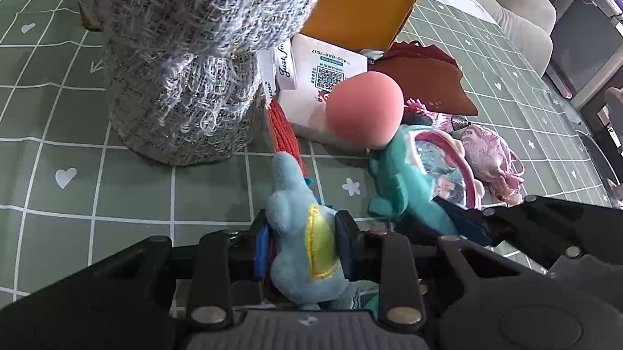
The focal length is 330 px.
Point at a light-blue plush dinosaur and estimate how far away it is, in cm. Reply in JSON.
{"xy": [307, 273], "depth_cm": 11.6}
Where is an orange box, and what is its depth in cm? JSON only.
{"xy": [364, 7], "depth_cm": 27.0}
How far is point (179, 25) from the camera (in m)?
0.104
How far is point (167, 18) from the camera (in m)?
0.102
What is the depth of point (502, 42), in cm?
53.3
